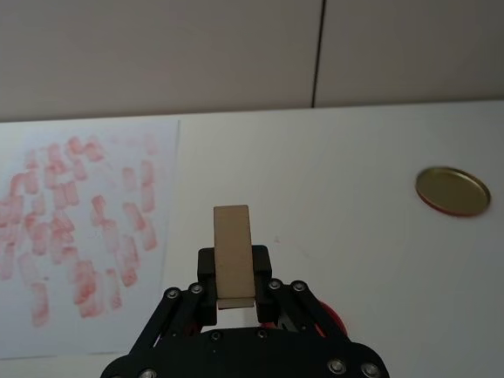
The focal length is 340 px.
Operator: How wide do my fingers need to spread to hold the stamp? Measure in centimetres.
Robot: It's about 1.8 centimetres across.
Operator: How big is the stamp along its longest side? Measure in centimetres.
Robot: 4.9 centimetres end to end.
Operator: How far away does the stamp sit from the point where this was shot? Measure in centimetres.
Robot: 16.5 centimetres or so.
